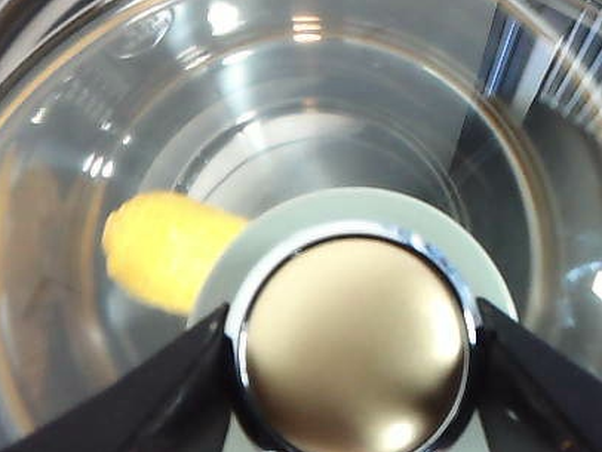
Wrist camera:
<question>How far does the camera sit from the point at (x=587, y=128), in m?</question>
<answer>0.196</answer>
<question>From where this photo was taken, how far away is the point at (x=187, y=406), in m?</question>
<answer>0.100</answer>
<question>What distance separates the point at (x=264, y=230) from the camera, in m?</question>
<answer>0.124</answer>
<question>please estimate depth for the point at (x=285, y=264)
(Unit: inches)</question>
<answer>4.4</answer>
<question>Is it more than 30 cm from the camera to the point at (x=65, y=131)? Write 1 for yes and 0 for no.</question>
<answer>0</answer>
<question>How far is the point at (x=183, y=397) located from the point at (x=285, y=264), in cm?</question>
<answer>2.6</answer>
